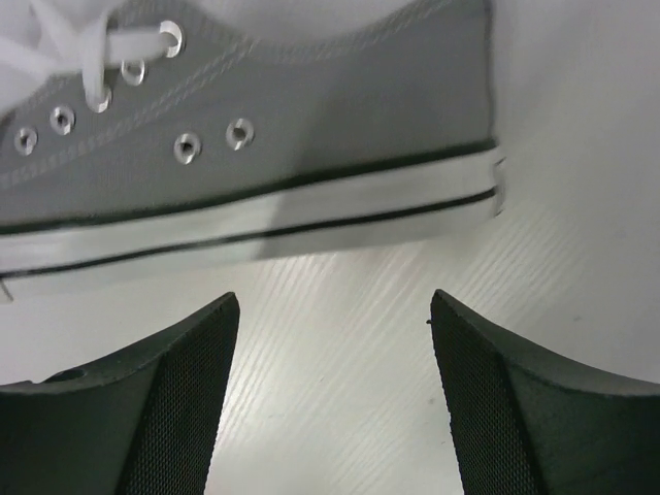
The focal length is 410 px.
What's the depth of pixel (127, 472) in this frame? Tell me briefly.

The camera sees pixel (127, 472) at a depth of 7.4 centimetres.

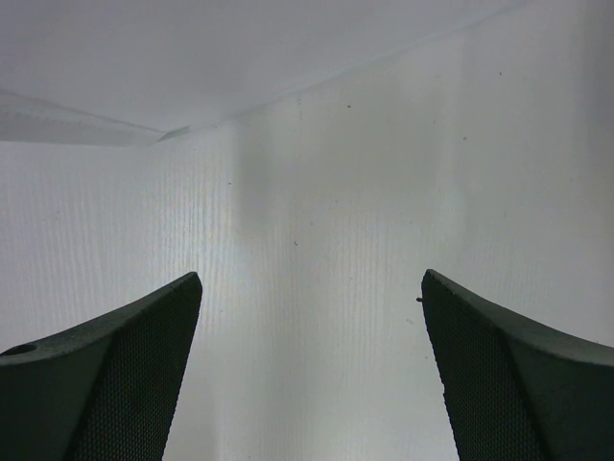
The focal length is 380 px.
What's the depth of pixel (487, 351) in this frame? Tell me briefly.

The camera sees pixel (487, 351) at a depth of 9.2 centimetres.

